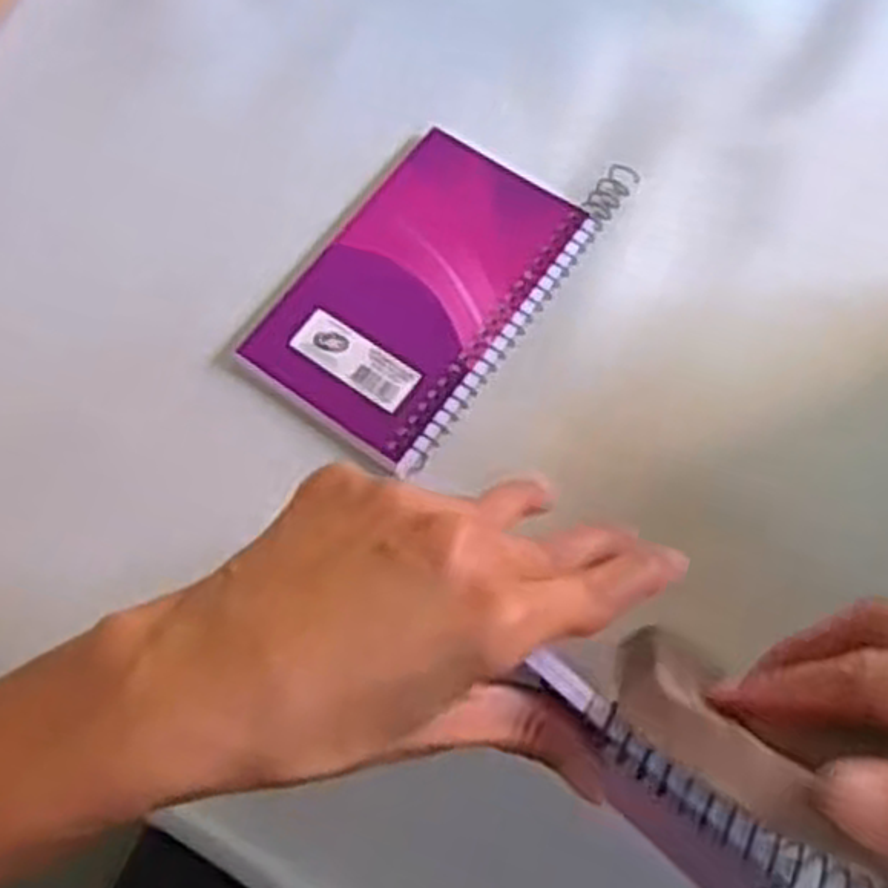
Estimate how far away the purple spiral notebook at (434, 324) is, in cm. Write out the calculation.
Endpoints: (615, 166), (381, 471)
True span ≈ 15.3 cm
Span in pixels = √((615 - 381)² + (471 - 166)²) = 384 px
Focal length ≈ 1160 px
Depth = focal length × true span / span in pixels = 1160 × 15.3 / 384 = 46.2 cm
